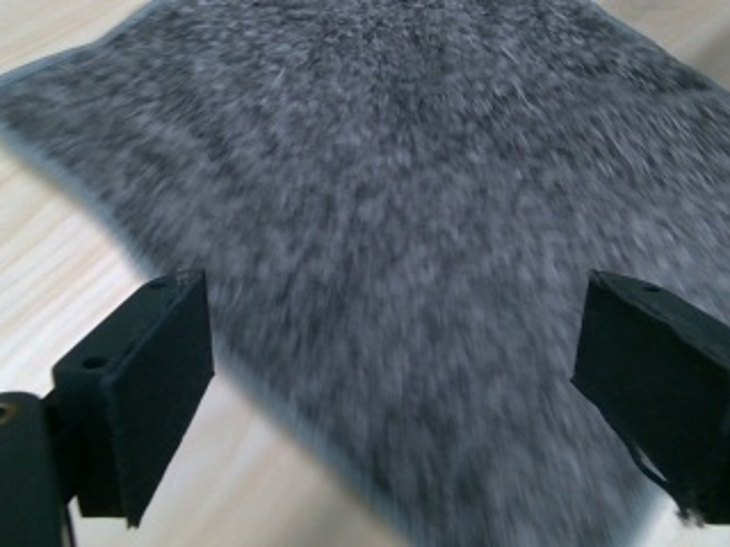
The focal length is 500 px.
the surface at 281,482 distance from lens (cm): 15.0
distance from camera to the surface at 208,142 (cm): 20.9
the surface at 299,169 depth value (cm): 20.6
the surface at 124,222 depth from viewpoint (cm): 18.8
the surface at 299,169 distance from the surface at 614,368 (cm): 14.9
